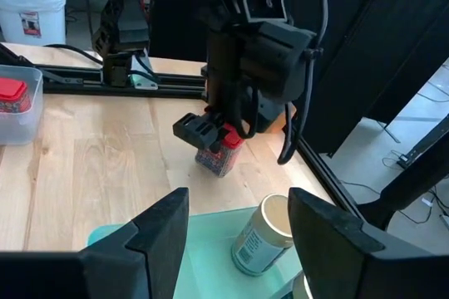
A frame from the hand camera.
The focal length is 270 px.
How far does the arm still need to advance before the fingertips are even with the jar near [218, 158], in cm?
Roughly 31.6 cm
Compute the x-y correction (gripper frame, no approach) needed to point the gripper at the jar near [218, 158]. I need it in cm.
0.3 cm left / 11.1 cm down
